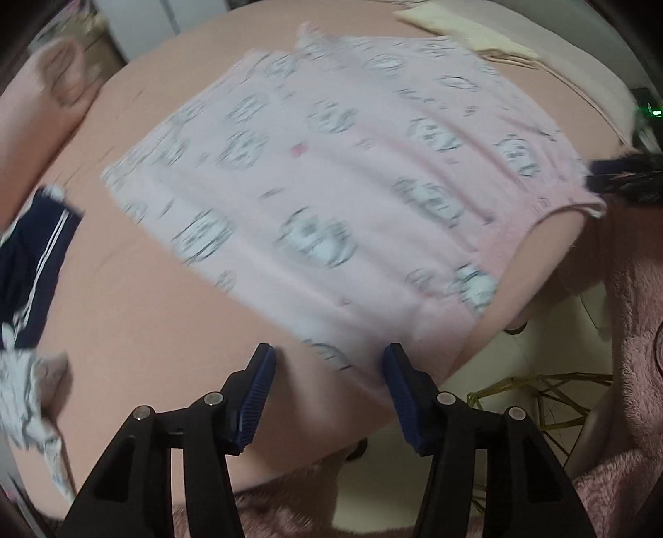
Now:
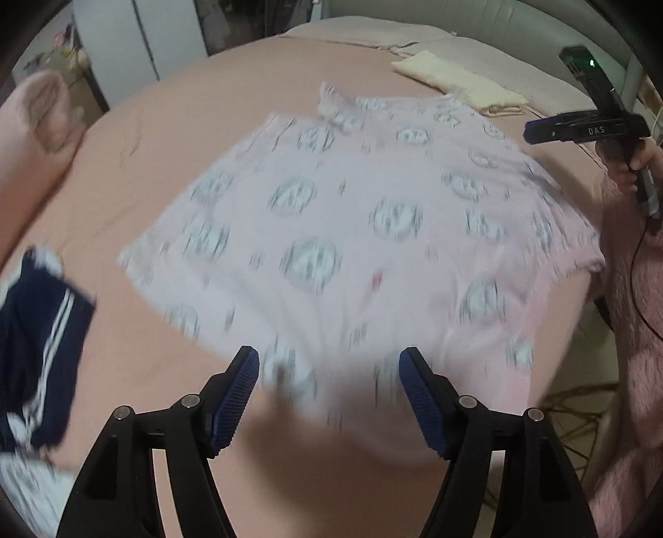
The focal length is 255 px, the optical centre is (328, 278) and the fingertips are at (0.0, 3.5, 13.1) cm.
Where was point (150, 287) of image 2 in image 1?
[121, 190]
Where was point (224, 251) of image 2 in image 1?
[180, 157]
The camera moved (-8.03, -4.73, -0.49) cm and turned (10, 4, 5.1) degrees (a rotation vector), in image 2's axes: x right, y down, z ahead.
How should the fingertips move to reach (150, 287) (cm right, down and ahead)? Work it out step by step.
Match in image 1: (121, 190)
Lens distortion: too large to triangulate
Depth by eye ≈ 20.5 cm
Right of the camera ≈ -17.3 cm
Down from the camera ≈ 0.9 cm
From the fingertips = (right, down, depth) − fingertips = (-17.3, 0.9, 20.5) − (0.0, 3.5, 13.1) = (-17.3, -2.6, 7.4) cm
Is that point where the fingertips would close? no
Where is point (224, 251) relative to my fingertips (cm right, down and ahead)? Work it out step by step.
Match in image 1: (180, 157)
Lens distortion: too large to triangulate
Depth by eye ≈ 21.7 cm
Right of the camera ≈ -9.4 cm
Down from the camera ≈ -2.4 cm
From the fingertips = (right, down, depth) − fingertips = (-9.4, -2.4, 21.7) − (0.0, 3.5, 13.1) = (-9.4, -5.9, 8.6) cm
Is that point where the fingertips would close? no
